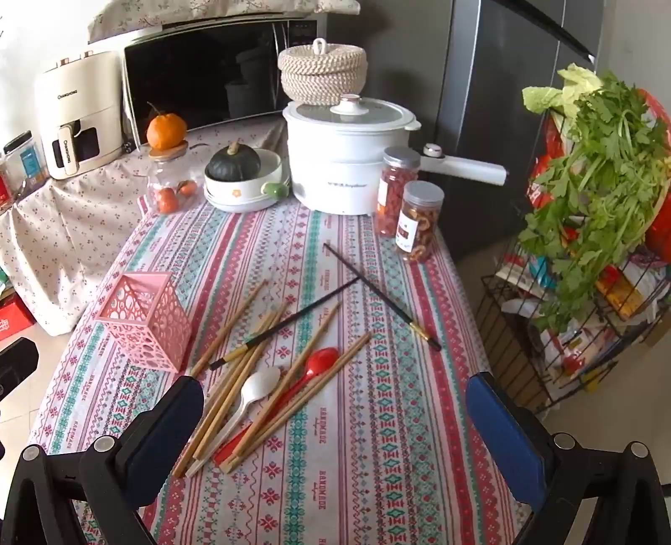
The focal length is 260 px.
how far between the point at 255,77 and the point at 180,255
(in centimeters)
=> Roughly 46.2 centimeters
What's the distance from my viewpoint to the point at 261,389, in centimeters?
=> Roughly 31.5 centimeters
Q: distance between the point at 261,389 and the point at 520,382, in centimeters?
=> Roughly 49.1 centimeters
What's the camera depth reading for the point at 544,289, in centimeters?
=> Roughly 44.2 centimeters
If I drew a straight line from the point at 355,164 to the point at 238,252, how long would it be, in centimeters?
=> Roughly 23.8 centimeters
